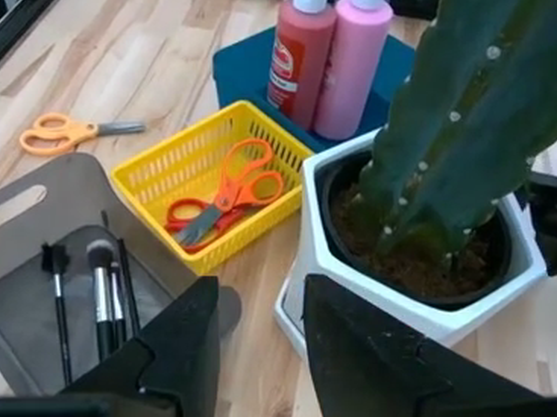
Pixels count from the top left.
To protect a centred gripper from the grey plastic tray at (8, 217), on which side should a bumper pad go, left or right?
1: left 2: right
Answer: 1
For a narrow frame that holds only half the photo, right or left, which half should go in so the green cactus at (509, 73) is excluded?
1: left 2: right
Answer: 1
